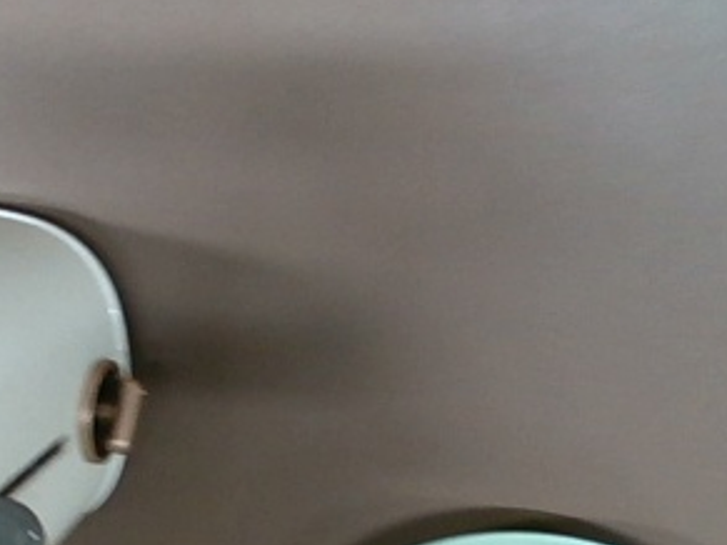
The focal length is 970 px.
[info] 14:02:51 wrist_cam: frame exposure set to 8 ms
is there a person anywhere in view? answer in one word no
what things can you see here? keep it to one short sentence a pale rounded object with a brown ring-shaped piece on its edge, a dark thing in the corner, and the edge of a mint green object on a grey-brown surface.
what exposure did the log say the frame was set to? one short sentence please the exposure was set to 8 ms.
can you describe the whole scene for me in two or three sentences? the photo is a blurry view of a mostly empty grey-brown surface. a pale rounded object with a brown ring-shaped piece on its rim is cut off at the left, with a dark thing near the lower left corner. the curved edge of something mint green just shows at the bottom.
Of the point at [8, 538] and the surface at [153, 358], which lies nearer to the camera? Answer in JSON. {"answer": "point at [8, 538]"}
